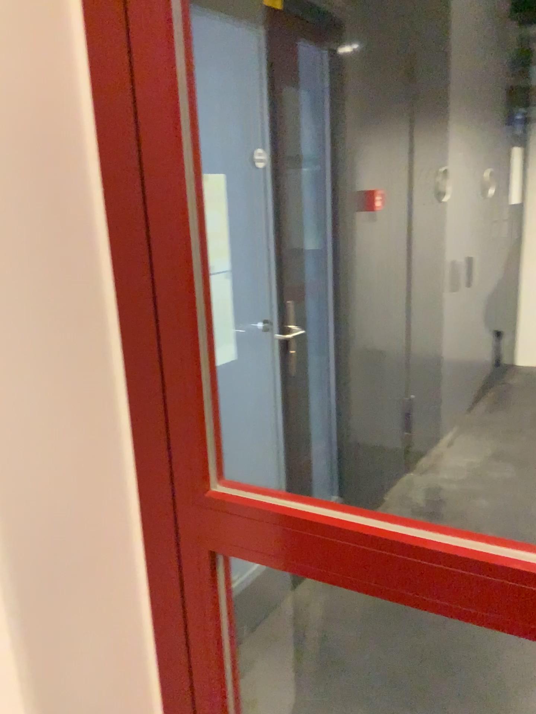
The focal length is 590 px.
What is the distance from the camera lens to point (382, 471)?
115 inches

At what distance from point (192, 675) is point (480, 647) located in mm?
1406

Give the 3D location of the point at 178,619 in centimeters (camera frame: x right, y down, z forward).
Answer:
(-15, 45, 98)

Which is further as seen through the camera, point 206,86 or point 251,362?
point 251,362

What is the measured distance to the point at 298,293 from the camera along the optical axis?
222cm

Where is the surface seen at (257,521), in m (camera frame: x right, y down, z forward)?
(-0.01, 0.25, 0.84)

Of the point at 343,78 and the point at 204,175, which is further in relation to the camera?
the point at 343,78

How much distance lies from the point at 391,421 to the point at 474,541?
2.14m

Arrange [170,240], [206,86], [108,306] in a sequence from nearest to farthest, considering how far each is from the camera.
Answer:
[170,240], [108,306], [206,86]

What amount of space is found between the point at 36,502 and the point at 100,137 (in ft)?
1.62

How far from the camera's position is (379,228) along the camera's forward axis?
2613mm

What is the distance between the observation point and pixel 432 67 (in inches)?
119

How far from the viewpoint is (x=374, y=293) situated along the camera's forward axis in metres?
2.67

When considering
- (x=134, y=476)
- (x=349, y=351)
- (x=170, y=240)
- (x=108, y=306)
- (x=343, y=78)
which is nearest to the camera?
(x=170, y=240)

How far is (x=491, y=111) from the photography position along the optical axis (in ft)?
11.8

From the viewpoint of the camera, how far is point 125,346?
88 centimetres

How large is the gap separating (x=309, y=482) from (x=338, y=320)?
73 centimetres

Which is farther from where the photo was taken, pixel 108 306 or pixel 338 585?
pixel 108 306

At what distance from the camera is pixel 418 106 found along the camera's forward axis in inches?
119

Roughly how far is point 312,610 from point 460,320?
91.3 inches

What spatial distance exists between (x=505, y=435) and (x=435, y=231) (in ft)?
4.84

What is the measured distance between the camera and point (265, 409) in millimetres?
1567

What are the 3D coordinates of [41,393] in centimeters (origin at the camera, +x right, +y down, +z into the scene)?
(-29, 6, 77)
